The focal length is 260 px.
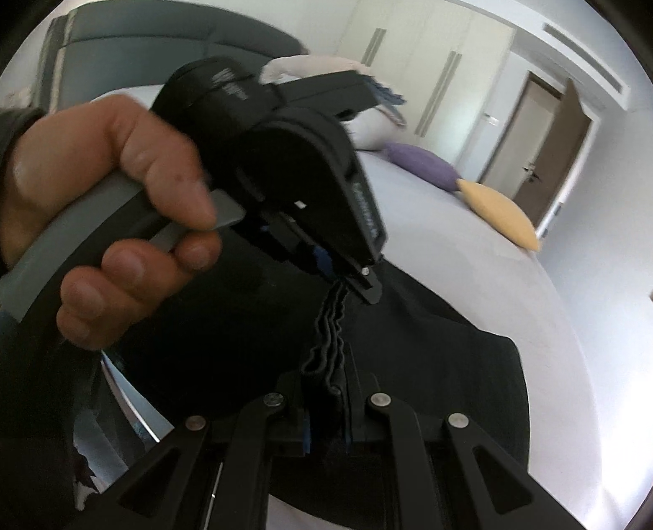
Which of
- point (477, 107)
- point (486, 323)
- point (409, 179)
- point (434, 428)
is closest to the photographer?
point (434, 428)

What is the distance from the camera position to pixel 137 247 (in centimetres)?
7.0

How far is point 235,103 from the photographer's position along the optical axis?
7.6cm

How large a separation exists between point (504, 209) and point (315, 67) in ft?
3.620

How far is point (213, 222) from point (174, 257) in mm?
20

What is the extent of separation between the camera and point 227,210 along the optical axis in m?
0.099

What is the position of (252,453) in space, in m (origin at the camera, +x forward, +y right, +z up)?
(0.050, -0.019, -0.047)

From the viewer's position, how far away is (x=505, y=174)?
9.273 ft

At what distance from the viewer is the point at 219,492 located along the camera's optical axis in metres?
0.036

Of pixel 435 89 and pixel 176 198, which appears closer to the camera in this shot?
pixel 176 198

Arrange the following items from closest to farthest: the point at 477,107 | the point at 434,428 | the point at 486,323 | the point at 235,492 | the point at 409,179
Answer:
1. the point at 235,492
2. the point at 434,428
3. the point at 486,323
4. the point at 409,179
5. the point at 477,107

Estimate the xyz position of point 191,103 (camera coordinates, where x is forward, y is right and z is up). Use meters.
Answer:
(0.075, -0.050, 0.062)

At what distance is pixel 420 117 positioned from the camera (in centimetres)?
249.6

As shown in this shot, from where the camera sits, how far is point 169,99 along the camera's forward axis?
0.073m

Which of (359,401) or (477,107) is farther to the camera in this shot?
(477,107)

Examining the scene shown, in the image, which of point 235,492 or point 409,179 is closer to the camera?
point 235,492

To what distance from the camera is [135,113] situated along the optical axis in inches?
2.57

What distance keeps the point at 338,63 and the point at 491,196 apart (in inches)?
36.75

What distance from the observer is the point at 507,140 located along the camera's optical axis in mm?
2584

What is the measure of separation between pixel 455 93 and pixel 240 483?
10.909 ft

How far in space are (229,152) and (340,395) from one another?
95mm

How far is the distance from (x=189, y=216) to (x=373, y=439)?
0.304 ft

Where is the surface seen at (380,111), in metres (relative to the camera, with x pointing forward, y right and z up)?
(1.107, 0.266, 0.768)
